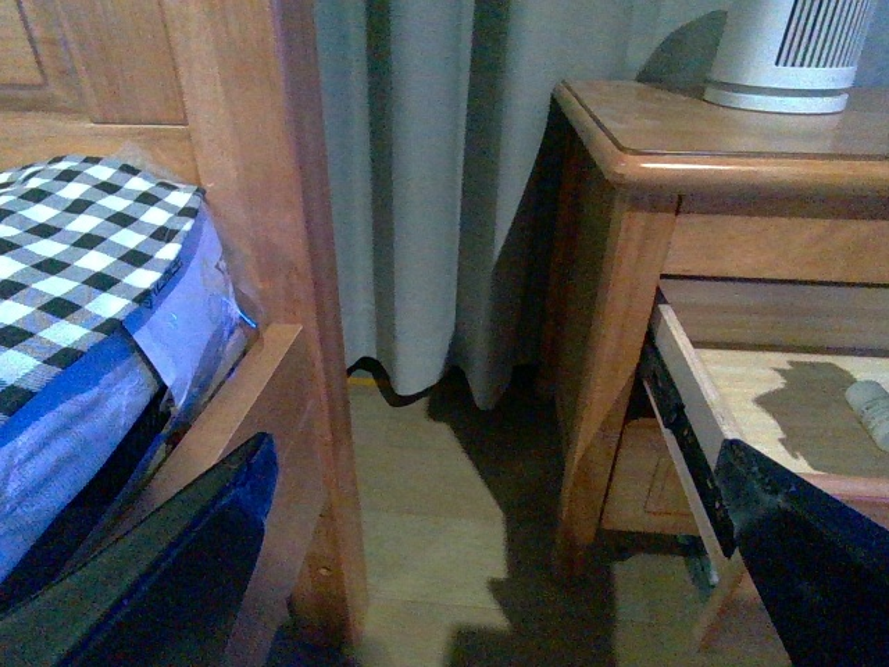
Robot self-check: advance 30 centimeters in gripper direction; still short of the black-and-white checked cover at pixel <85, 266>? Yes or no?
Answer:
no
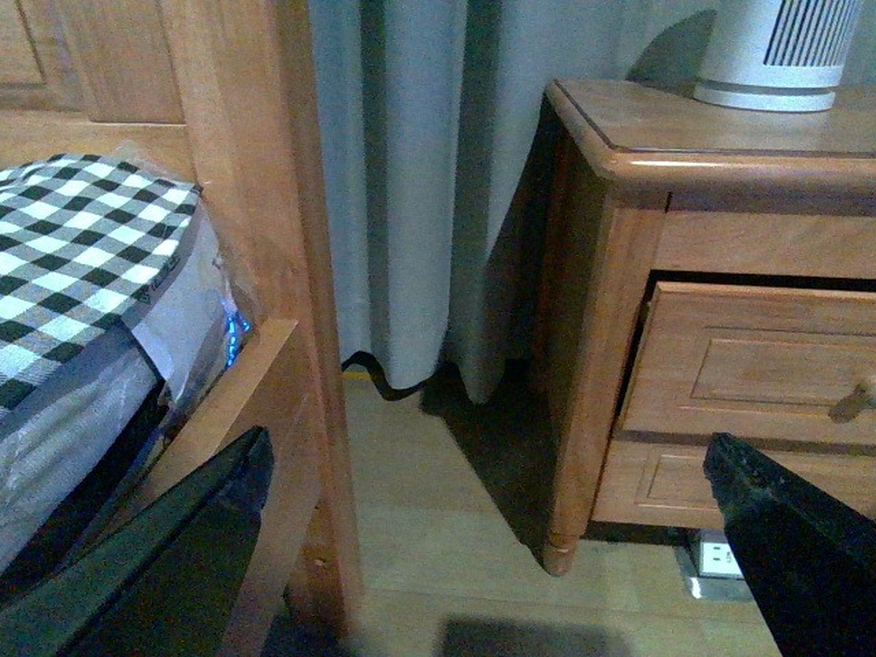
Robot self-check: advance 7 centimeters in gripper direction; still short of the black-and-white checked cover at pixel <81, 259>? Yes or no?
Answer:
yes
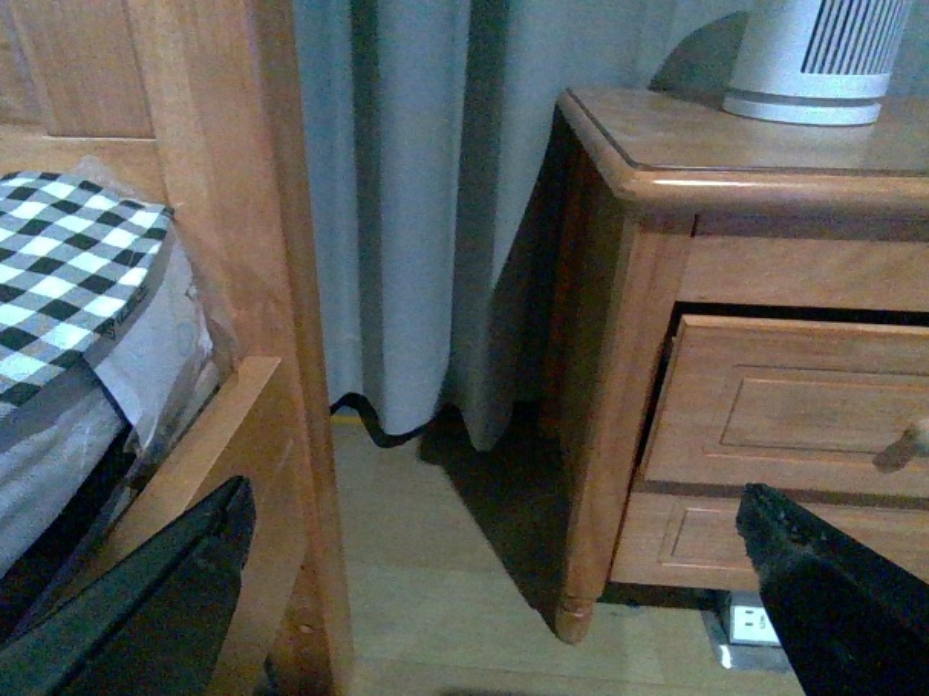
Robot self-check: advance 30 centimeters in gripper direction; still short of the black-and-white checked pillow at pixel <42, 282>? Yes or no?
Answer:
no
